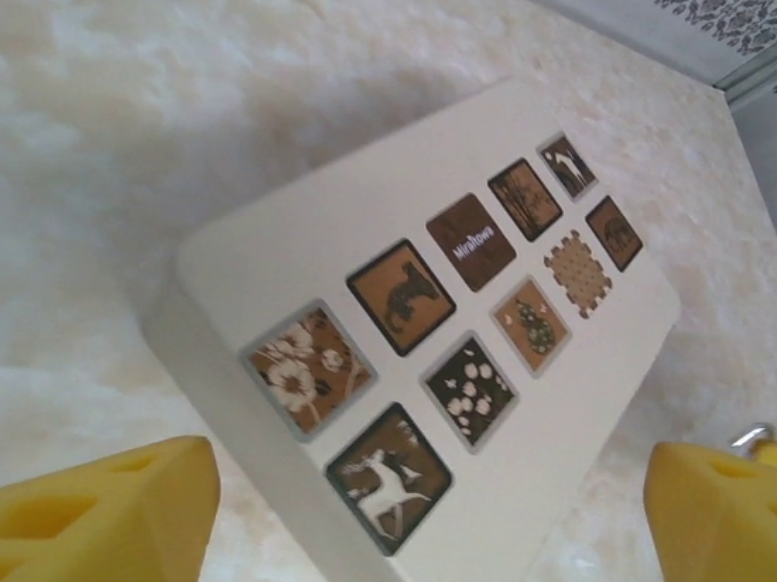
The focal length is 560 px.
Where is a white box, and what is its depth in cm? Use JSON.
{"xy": [284, 253], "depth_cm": 20.8}
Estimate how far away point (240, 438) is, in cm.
22.7
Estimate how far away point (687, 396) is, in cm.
45.3
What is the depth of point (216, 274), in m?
0.19
